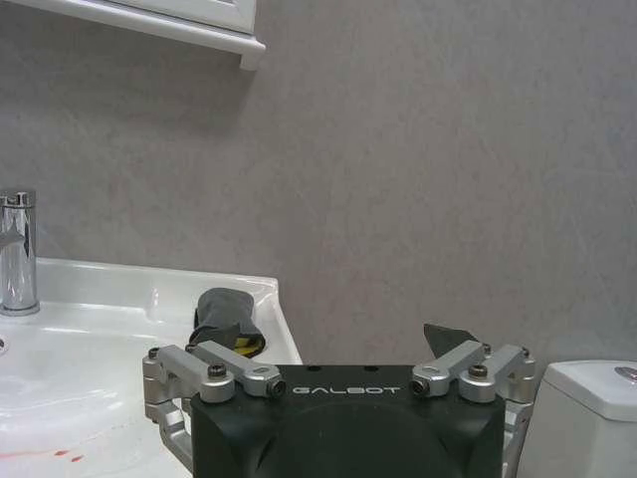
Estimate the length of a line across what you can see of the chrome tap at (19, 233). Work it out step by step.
True span ~ 18.9 cm
Edges: (19, 190), (19, 315)
Span in pixels = 315 - 190 = 125 px
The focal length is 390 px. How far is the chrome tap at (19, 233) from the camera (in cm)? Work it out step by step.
Depth = focal length * true span / span in pixels = 390 * 18.9 / 125 = 59.0 cm
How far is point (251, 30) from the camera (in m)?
0.549
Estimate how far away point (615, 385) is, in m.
0.826
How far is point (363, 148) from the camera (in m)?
0.730
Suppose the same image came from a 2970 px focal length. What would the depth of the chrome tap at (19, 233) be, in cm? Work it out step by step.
Depth = focal length * true span / span in pixels = 2970 * 18.9 / 125 = 449.1 cm
